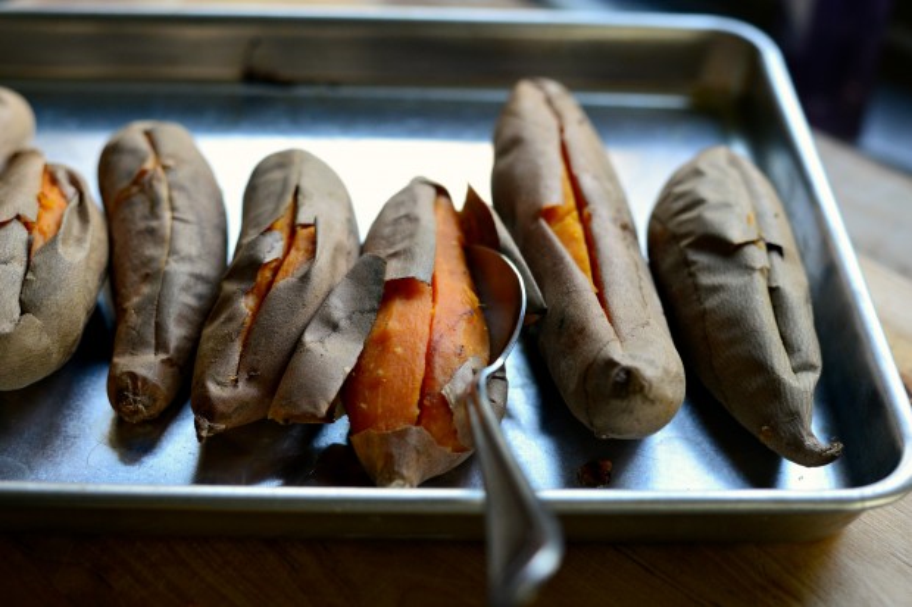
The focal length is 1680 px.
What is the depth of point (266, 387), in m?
0.593
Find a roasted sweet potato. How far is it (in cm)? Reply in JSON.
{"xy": [586, 265], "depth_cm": 63.3}
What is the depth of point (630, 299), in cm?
61.8
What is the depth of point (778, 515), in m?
0.563
